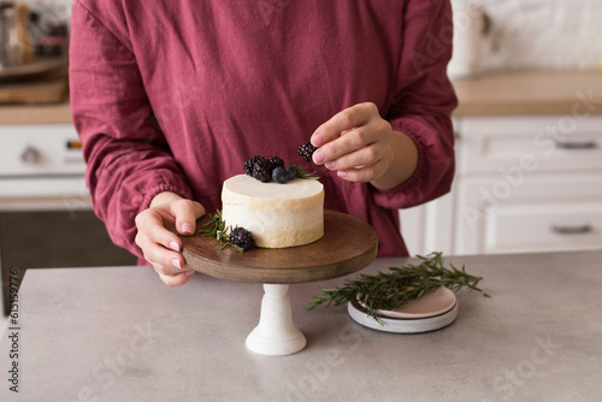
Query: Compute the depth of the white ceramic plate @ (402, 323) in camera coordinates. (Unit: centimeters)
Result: Depth: 143.8 cm.
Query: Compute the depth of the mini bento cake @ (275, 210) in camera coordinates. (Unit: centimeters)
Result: Depth: 139.4 cm.
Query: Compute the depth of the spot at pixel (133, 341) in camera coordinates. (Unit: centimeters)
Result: Depth: 143.7 cm.
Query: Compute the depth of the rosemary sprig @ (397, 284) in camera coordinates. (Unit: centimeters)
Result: Depth: 150.5 cm.
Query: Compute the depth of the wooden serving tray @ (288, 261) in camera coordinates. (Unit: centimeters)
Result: Depth: 132.8 cm.
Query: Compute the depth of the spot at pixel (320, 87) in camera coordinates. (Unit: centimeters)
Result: Depth: 169.0 cm.
